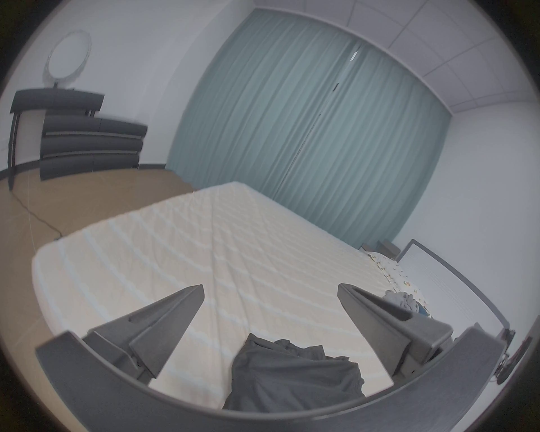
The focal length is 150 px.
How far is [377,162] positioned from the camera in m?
1.392

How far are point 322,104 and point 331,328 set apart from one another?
1894 mm

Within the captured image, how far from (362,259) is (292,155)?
1.283m

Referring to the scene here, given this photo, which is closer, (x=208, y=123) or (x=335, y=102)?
(x=335, y=102)

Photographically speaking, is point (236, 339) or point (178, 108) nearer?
point (236, 339)

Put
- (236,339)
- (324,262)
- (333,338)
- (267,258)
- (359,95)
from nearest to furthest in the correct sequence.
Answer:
(236,339) → (333,338) → (267,258) → (324,262) → (359,95)

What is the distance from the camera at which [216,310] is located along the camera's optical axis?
265 millimetres

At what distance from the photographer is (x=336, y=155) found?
57.79 inches

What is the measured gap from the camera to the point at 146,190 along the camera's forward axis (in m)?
1.153

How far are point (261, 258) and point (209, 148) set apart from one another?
168.8 cm

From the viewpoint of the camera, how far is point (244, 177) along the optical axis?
170.3cm

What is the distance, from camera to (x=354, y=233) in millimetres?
1686

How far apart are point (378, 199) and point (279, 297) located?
1.771 m

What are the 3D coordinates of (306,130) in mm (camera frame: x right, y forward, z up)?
(412, 1446, 941)

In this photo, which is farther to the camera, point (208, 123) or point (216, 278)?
point (208, 123)

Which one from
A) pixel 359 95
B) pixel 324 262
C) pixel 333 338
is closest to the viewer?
pixel 333 338

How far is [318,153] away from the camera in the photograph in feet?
4.923

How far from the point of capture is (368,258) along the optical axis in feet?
4.229

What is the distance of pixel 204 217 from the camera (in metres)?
0.538

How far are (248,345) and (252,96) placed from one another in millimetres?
2034

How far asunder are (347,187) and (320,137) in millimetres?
644

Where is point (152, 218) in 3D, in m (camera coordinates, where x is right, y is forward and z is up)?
(-0.351, 0.371, -0.008)

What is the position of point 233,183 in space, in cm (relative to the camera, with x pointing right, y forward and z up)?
(-30.5, 123.5, 28.5)
